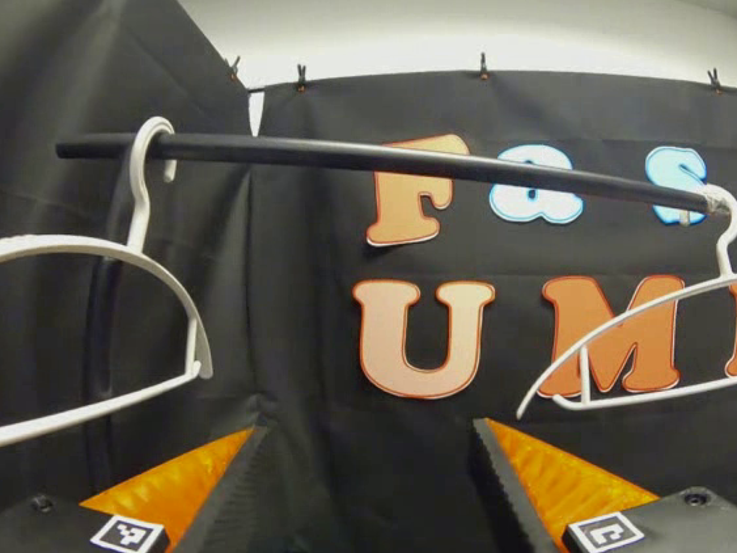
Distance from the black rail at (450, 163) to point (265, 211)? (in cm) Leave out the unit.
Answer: 89.3
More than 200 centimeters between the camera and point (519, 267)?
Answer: No
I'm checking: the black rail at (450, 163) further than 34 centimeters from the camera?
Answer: No
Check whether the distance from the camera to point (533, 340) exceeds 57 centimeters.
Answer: Yes
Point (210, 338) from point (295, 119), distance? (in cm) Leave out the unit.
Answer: 76.3
